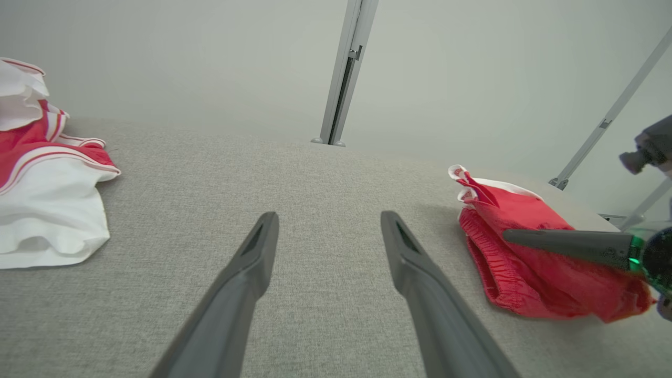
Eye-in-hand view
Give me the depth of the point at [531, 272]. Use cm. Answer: Looks like 21.8 centimetres.
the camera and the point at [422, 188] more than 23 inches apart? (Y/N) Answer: N
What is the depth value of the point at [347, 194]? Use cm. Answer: 31.1 centimetres from the camera.
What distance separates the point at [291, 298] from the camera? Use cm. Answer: Roughly 18.7 centimetres.
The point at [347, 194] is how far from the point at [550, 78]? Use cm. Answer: Best guess: 90.0 centimetres.
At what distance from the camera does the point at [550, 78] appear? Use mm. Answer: Roughly 785 millimetres.
